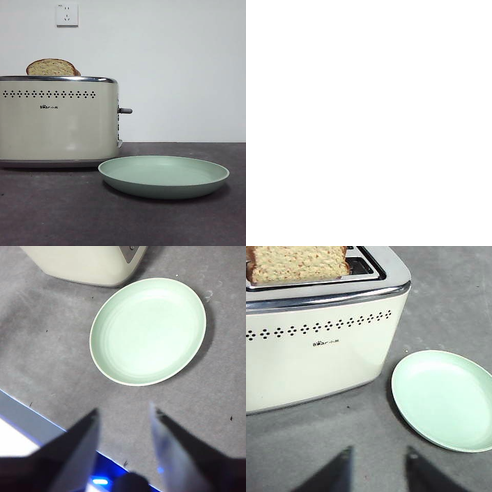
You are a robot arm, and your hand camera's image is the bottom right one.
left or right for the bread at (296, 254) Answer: left
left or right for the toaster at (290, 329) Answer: left
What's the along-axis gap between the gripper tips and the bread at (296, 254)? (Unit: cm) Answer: 23.5
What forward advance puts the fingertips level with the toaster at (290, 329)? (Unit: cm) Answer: 20.8
